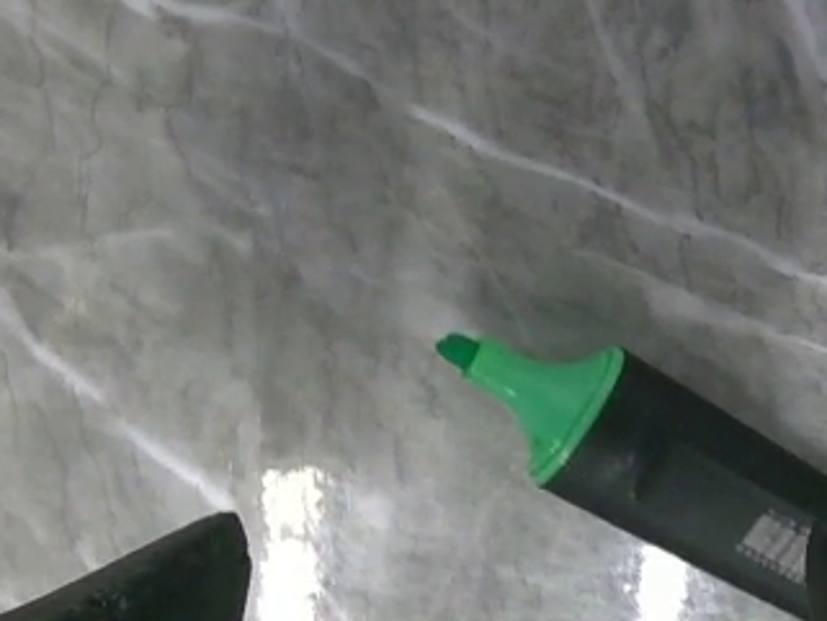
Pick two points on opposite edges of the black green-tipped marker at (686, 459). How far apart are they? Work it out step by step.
Physical size ~ 2.5 cm
Opposite edges: (640, 536), (717, 408)
Size in the image = sqrt((717 - 640)**2 + (536 - 408)**2) = 149 px
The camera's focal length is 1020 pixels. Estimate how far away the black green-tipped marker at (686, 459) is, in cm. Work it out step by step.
Distance = focal length * physical size / size in the image = 1020 * 2.5 / 149 = 17.1 cm
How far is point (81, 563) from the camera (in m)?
0.19
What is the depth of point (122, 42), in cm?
15.6
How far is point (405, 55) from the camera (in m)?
0.16
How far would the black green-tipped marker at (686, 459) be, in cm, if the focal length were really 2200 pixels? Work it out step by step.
Distance = focal length * physical size / size in the image = 2200 * 2.5 / 149 = 36.9 cm
